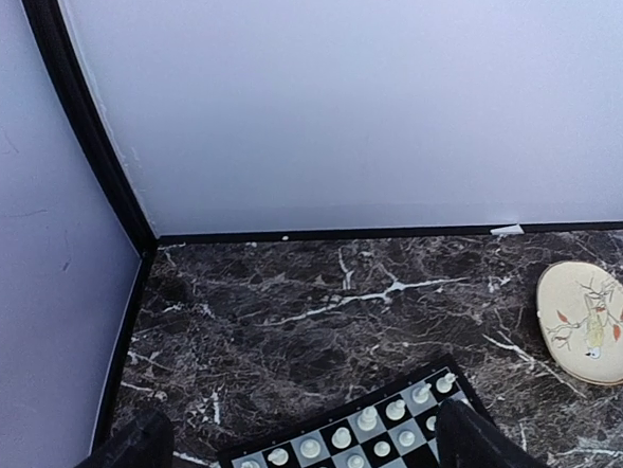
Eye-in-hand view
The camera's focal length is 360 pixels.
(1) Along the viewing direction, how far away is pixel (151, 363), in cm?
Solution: 40.8 centimeters
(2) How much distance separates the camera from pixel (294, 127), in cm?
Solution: 43.7 centimeters
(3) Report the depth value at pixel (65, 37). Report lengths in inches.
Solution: 12.6 inches
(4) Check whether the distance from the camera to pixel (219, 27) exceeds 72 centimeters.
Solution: No
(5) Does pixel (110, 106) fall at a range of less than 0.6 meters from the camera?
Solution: Yes
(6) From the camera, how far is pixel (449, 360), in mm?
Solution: 387 millimeters
